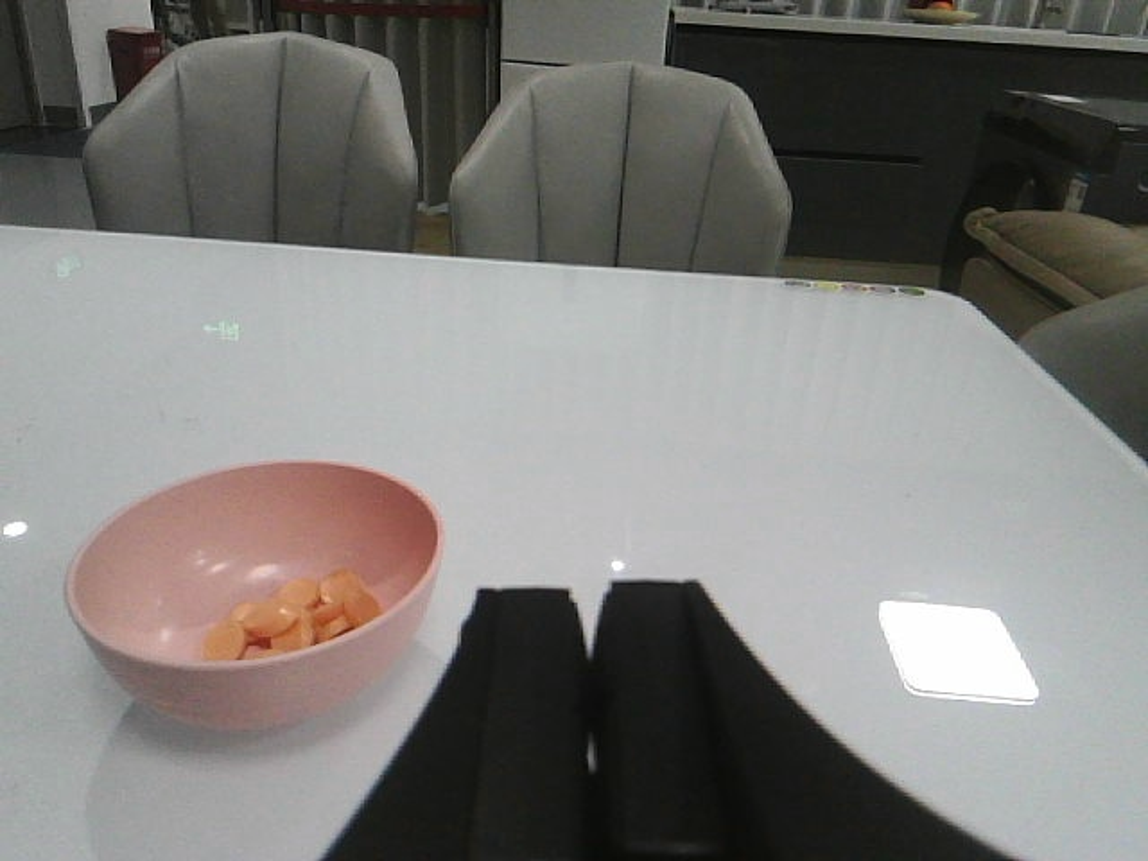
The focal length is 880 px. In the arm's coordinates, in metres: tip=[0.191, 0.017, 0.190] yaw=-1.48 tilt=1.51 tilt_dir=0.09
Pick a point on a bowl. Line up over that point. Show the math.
Bowl: pixel (212, 542)
Where the gripper would land: (591, 652)
Gap right in the picture ≈ -0.154 m
Gap up in the picture ≈ 0.221 m
Picture right, in the arm's axes = (cos(yaw), sin(yaw)) = (cos(-1.48), sin(-1.48)) = (0.091, -0.996)
Picture up, in the arm's axes = (-sin(yaw), cos(yaw)) = (0.996, 0.091)
Move = gap right * picture right + gap up * picture up = -0.154 * (0.091, -0.996) + 0.221 * (0.996, 0.091) = (0.206, 0.173) m
Goal = tip + move = (0.191, 0.017) + (0.206, 0.173) = (0.397, 0.190) m
Length of the move = sqrt(0.206^2 + 0.173^2) = 0.269 m
Lined up before moving (within 0.02 m)? 0.269 >= 0.02, so no
